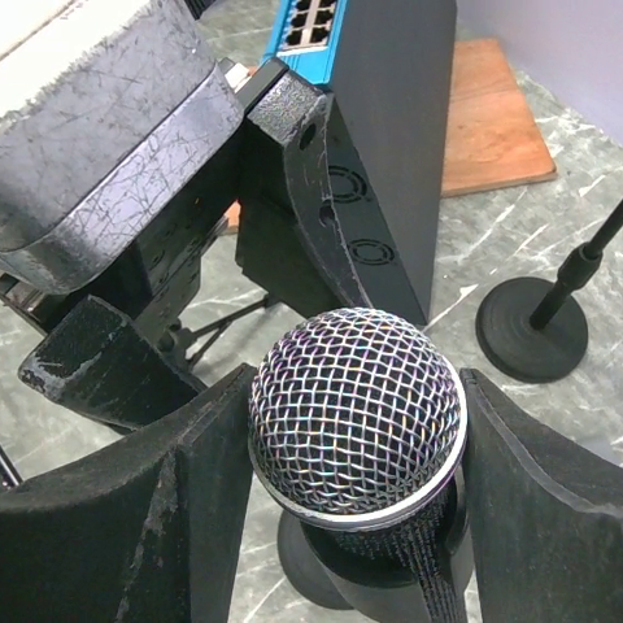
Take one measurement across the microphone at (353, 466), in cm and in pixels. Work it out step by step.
Real size ~ 4.5 cm
Edge pixels: (255, 470), (459, 463)
Size in pixels = sqrt((459 - 255)**2 + (470 - 463)**2) = 204 px
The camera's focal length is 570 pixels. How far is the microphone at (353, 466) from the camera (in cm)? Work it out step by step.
Distance from the camera = focal length * real size / size in pixels = 570 * 4.5 / 204 = 12.6 cm
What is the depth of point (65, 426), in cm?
49.4
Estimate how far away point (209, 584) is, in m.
0.10
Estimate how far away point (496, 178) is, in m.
0.62
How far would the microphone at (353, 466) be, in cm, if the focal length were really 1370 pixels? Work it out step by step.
Distance from the camera = focal length * real size / size in pixels = 1370 * 4.5 / 204 = 30.2 cm
